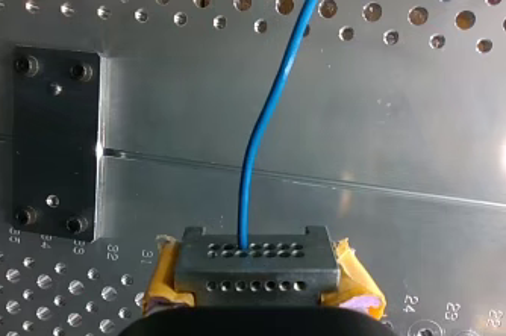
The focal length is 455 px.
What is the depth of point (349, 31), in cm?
21.1
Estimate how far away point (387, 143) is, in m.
0.217
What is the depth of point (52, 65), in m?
0.235
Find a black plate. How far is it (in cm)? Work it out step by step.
Pixel: (55, 144)
Opposite edges: (51, 235), (57, 51)
Size in the image = sqrt((57 - 51)^2 + (235 - 51)^2) = 184 px
Physical size ≈ 9.8 cm
Distance = focal length * physical size / size in the image = 455 * 9.8 / 184 = 24.2 cm
